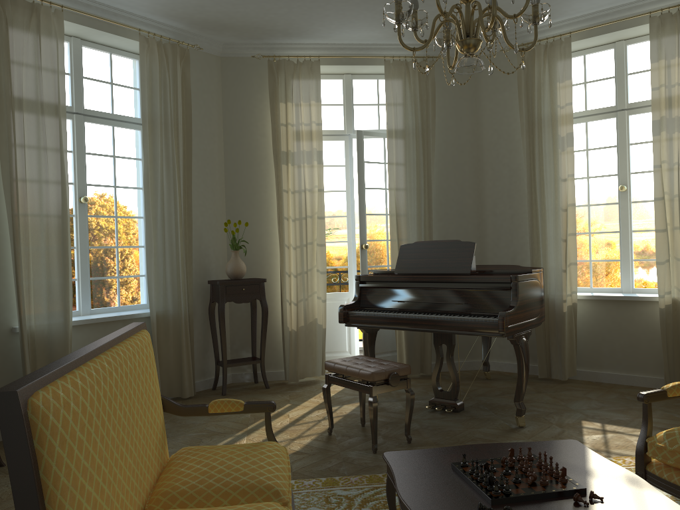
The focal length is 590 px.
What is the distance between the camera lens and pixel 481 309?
4.49 meters

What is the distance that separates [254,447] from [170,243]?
137 inches

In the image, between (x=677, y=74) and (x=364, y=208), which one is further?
(x=364, y=208)

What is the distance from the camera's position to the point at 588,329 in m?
5.89

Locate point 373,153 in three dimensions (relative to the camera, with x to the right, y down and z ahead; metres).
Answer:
(0.37, -1.14, 6.58)

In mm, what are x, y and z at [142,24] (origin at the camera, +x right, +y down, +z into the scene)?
(-1844, -2154, 5496)

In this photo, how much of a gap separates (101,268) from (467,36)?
4206mm

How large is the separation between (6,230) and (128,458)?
3414 millimetres

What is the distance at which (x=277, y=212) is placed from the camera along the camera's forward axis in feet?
20.3

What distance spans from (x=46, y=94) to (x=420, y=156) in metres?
3.61

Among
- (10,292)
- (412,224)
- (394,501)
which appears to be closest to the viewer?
(394,501)

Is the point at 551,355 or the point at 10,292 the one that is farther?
the point at 551,355

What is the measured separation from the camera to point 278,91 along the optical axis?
245 inches

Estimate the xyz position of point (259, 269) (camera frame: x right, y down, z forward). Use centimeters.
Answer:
(-87, 15, 634)

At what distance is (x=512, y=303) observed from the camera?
4.30 metres

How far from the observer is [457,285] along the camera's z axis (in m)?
4.61

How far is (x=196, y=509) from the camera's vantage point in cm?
187

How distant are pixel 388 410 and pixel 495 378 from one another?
1627mm

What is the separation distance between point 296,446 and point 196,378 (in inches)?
83.9

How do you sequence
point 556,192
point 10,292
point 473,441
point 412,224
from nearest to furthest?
point 473,441
point 10,292
point 556,192
point 412,224

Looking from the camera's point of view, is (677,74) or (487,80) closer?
(677,74)

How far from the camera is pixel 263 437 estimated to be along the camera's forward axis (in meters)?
4.41

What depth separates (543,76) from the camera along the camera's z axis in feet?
19.5
